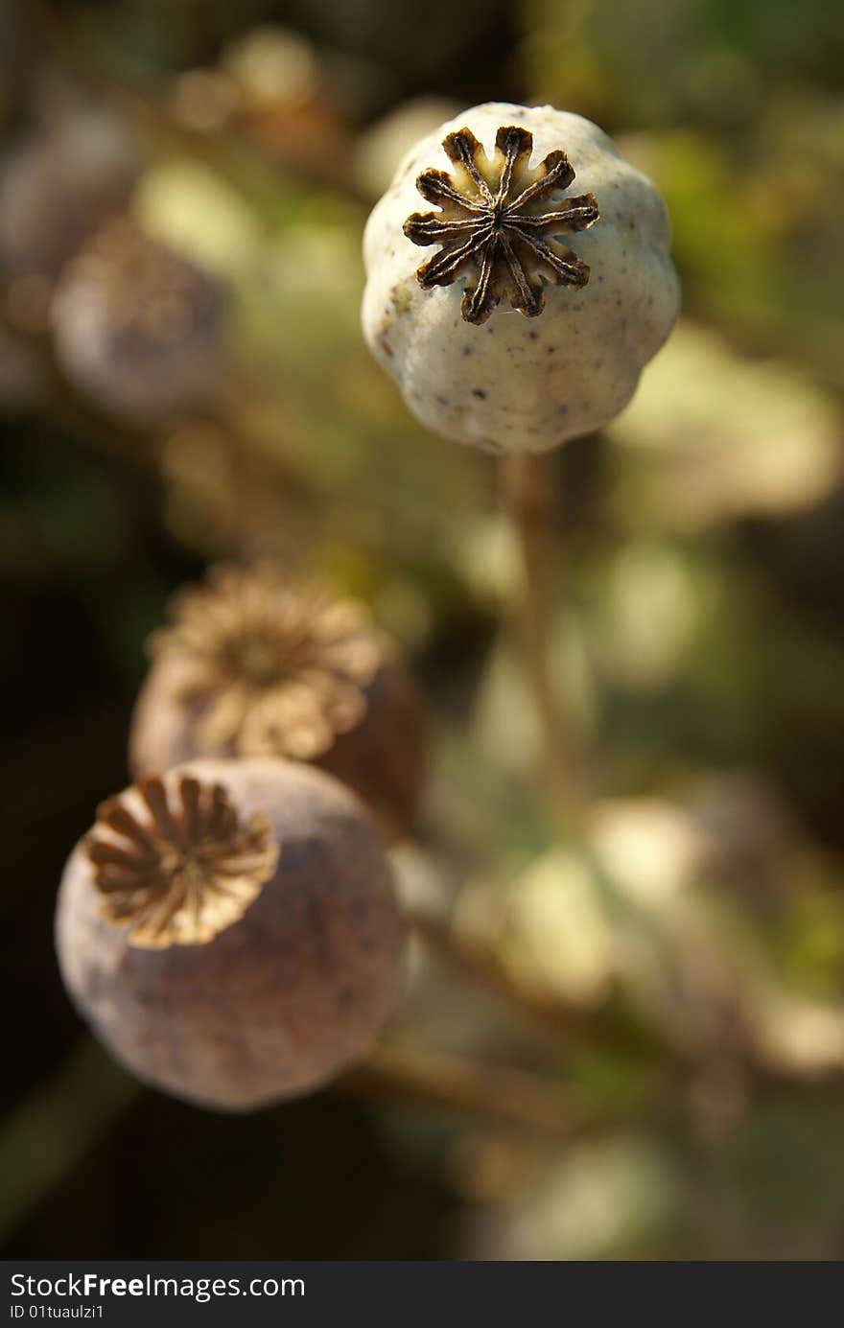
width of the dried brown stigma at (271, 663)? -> 2.4 centimetres
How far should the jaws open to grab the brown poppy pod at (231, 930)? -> 3.9 centimetres
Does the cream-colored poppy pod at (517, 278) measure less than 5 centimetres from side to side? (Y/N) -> Y
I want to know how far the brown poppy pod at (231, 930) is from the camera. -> 23.4 centimetres
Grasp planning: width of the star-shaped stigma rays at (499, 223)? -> 1.9 centimetres
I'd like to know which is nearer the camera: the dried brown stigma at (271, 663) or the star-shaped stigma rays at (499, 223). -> the star-shaped stigma rays
